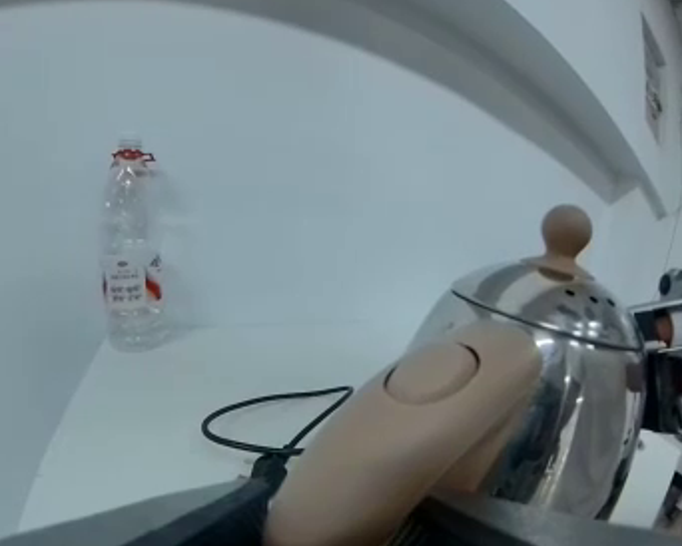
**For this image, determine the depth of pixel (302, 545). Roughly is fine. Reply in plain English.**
The camera sees pixel (302, 545) at a depth of 57 millimeters.

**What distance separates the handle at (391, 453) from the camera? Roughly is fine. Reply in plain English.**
The handle at (391, 453) is at a depth of 65 millimeters.

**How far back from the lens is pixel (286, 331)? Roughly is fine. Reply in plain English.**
As far as I can tell, pixel (286, 331) is 551 millimeters from the camera.

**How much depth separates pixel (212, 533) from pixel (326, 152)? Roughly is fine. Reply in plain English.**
From the camera, pixel (326, 152) is more distant than pixel (212, 533) by 498 millimeters.

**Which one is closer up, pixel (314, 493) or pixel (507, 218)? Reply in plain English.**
Checking pixel (314, 493) against pixel (507, 218), the one with less depth is pixel (314, 493).

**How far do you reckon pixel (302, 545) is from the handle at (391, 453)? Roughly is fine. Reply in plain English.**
The vector from pixel (302, 545) to the handle at (391, 453) has a length of 35 millimeters.

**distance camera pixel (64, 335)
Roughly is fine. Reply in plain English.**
The camera sees pixel (64, 335) at a depth of 394 millimeters.

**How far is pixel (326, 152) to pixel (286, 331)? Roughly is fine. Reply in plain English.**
Taking depth into account, pixel (326, 152) and pixel (286, 331) are 337 millimeters apart.

